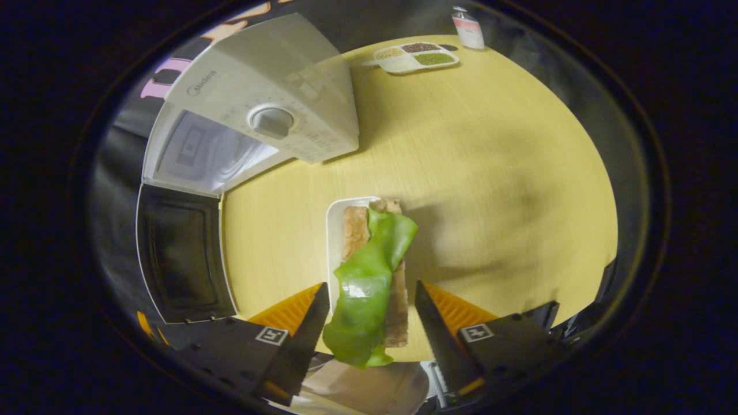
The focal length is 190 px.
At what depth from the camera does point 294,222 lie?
28.0 cm

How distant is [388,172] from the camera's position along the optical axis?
23.4 cm

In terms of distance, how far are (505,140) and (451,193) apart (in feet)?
0.406

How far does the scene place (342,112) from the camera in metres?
0.193

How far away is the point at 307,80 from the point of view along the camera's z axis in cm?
11.7

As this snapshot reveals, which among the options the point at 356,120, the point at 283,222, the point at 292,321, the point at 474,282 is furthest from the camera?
the point at 283,222

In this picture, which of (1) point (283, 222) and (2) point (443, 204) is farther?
(1) point (283, 222)

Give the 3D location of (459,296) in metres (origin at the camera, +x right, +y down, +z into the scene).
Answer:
(0.110, 0.117, 0.182)

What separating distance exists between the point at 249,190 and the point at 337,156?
0.228 meters

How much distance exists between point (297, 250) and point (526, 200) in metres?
0.339

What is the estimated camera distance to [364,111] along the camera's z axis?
0.258m

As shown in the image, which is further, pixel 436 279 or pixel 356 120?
pixel 356 120

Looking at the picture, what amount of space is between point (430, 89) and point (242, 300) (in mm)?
636

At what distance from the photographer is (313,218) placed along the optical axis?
0.268 meters

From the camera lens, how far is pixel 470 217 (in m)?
0.192

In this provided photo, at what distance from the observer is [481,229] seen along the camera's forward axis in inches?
7.32

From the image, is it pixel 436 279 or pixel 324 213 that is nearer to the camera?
pixel 436 279

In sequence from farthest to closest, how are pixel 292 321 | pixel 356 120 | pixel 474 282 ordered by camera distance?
pixel 356 120 → pixel 474 282 → pixel 292 321

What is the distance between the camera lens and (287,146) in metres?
0.195

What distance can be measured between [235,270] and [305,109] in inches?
16.66

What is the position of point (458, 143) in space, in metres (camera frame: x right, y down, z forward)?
(0.115, -0.101, 0.204)

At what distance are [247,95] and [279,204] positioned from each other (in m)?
0.228

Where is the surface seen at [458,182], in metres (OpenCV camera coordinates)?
(0.107, -0.041, 0.201)
